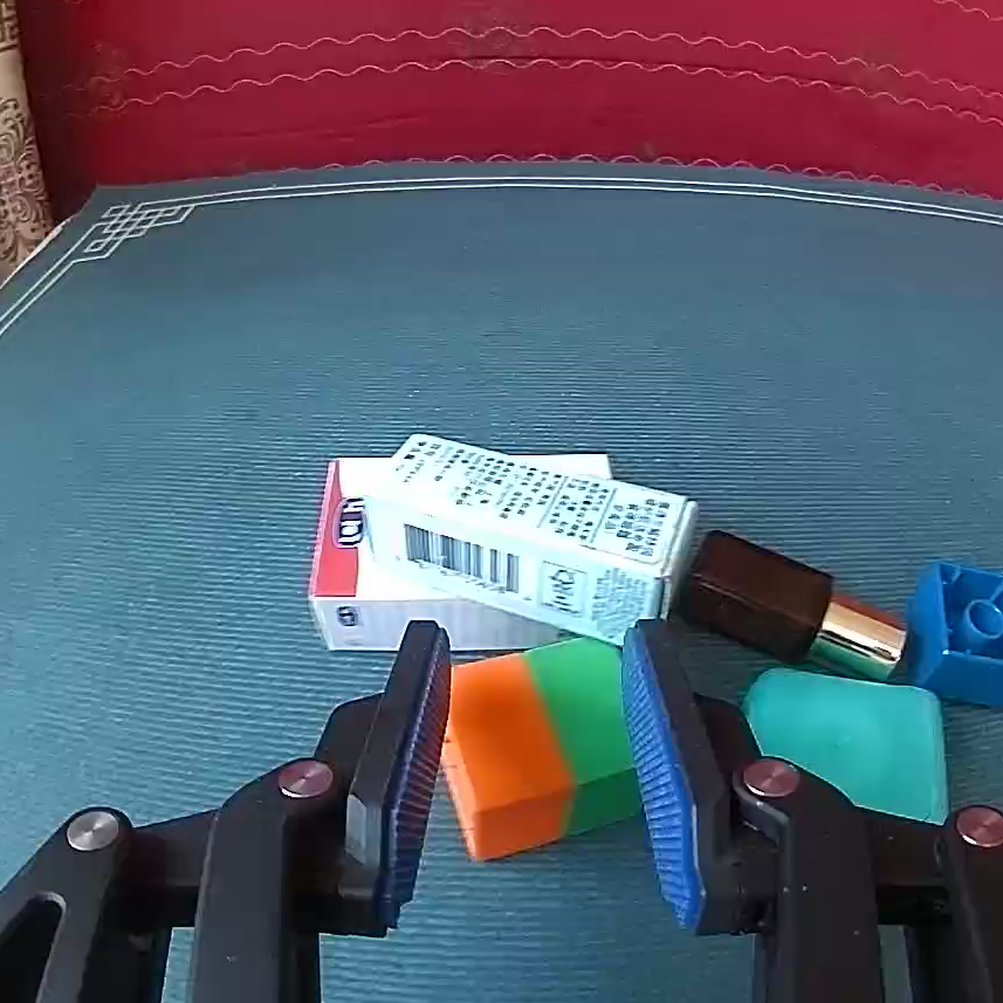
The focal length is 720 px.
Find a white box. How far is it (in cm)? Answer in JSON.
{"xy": [583, 555], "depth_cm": 13.4}
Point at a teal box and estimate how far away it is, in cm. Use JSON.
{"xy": [868, 740], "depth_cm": 13.6}
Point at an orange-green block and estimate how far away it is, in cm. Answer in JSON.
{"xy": [537, 756], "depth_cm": 12.2}
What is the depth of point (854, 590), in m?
0.19
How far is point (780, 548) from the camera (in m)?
0.20
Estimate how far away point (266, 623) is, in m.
0.18
